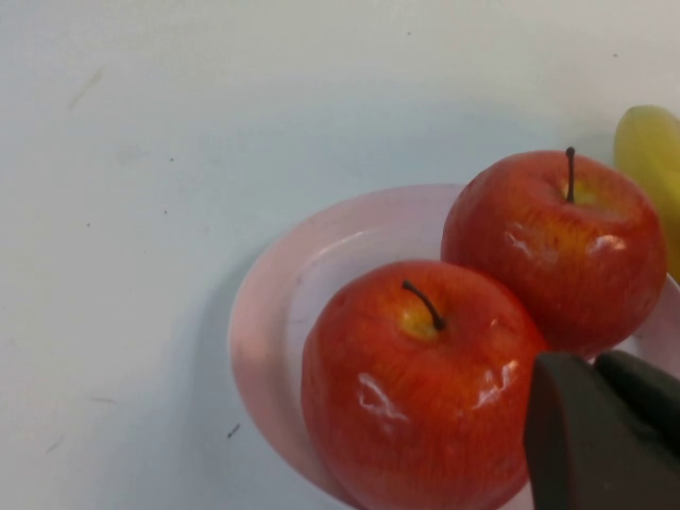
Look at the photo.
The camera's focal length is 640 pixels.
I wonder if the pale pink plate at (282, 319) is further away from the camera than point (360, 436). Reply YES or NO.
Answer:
YES
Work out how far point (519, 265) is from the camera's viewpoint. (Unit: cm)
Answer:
21.3 cm
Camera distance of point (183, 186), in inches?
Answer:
14.5 in
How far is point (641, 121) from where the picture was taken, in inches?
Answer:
13.2 in
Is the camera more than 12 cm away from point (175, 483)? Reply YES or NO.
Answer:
YES
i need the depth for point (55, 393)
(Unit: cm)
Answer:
26.6 cm
